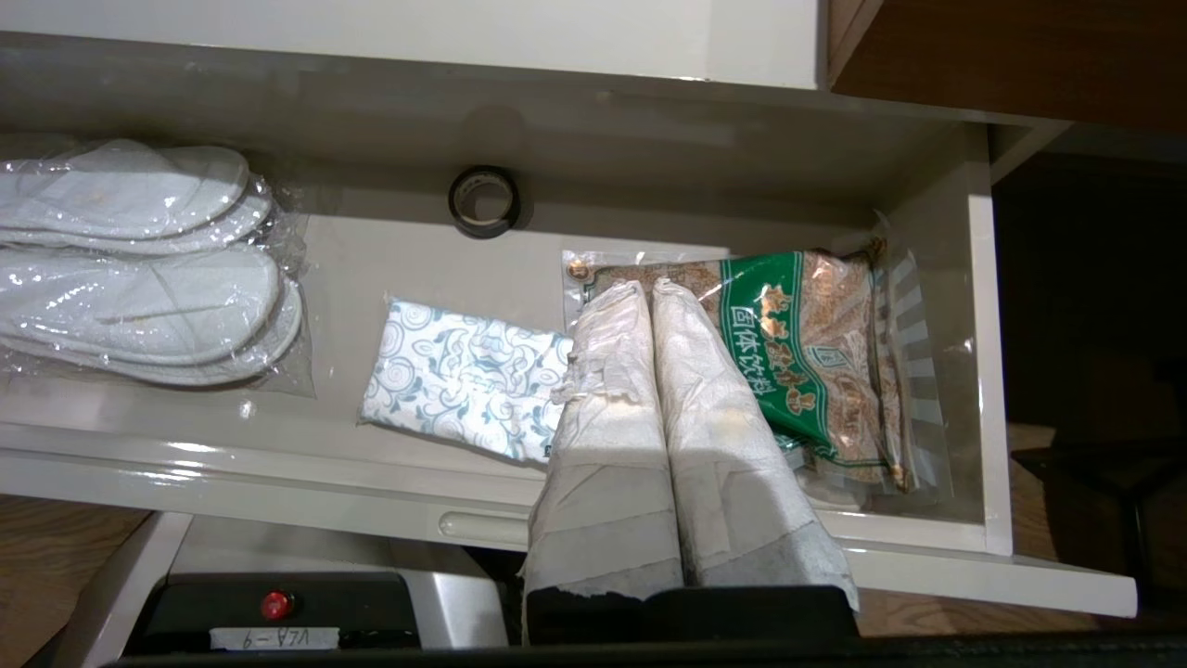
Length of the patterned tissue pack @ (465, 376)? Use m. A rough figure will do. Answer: 0.15 metres.
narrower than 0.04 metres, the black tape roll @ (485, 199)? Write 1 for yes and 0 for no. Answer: 0
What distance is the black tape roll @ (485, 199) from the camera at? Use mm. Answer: 538 millimetres.
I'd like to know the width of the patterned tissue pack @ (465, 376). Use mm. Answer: 99 millimetres.
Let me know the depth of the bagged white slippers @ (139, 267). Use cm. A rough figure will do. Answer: 50 centimetres.
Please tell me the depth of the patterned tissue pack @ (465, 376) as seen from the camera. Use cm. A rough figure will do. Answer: 47 centimetres.
